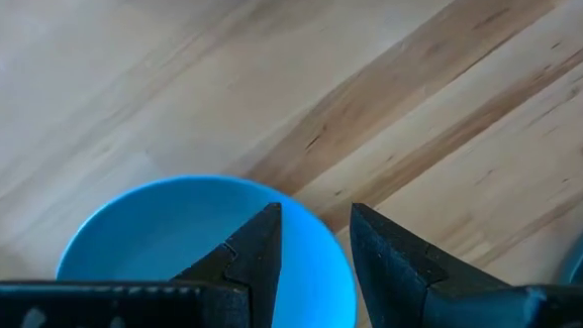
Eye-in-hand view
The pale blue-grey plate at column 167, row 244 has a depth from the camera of 22.7 centimeters.
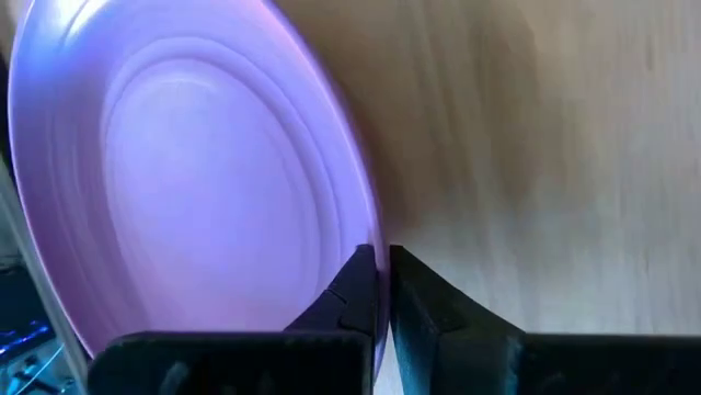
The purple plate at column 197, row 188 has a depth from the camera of 14.8 centimeters.
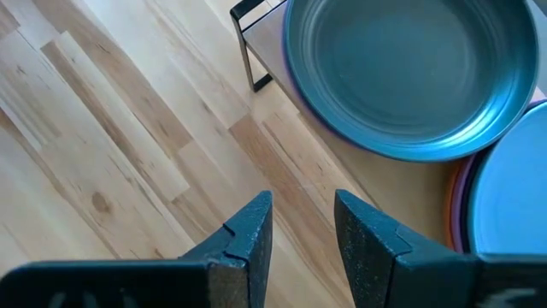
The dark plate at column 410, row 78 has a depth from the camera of 22.2 centimeters.
